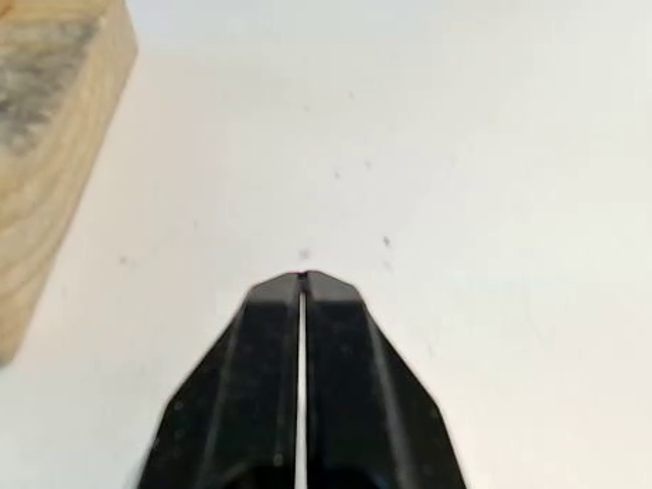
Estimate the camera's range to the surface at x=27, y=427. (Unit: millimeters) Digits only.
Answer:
88
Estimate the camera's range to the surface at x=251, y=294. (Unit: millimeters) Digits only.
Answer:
86
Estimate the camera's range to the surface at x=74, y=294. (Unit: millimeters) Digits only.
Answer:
109
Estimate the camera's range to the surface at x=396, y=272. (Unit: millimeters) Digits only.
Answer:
131
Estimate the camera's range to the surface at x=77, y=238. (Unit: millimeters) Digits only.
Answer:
121
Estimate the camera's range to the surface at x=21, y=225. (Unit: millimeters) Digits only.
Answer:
102
